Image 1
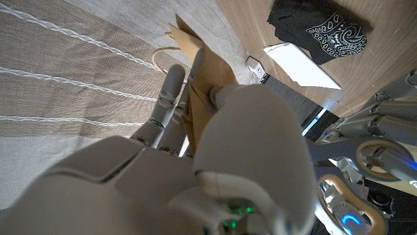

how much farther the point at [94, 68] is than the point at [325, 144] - 18 cm.
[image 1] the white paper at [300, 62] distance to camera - 46 cm.
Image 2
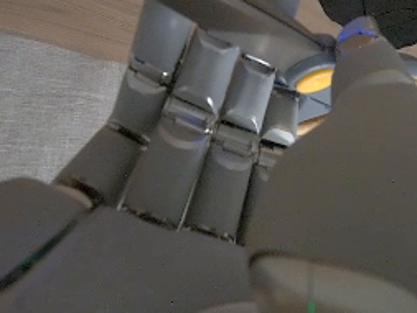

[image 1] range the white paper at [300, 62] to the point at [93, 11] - 55 cm.
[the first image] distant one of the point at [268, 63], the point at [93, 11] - The point at [268, 63].
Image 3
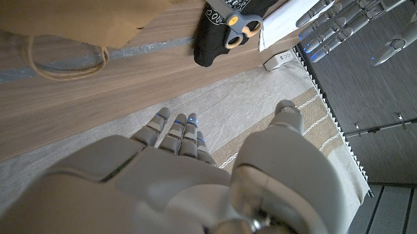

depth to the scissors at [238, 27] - 25 cm.
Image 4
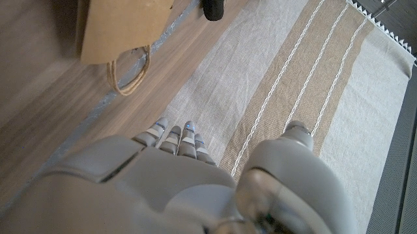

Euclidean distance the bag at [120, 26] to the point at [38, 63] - 6 cm.
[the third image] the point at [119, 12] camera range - 13 cm.
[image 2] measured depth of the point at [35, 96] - 49 cm.
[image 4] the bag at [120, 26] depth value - 12 cm.
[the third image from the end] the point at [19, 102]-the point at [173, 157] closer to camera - The point at [173, 157].
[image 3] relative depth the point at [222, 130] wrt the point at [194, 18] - 32 cm.
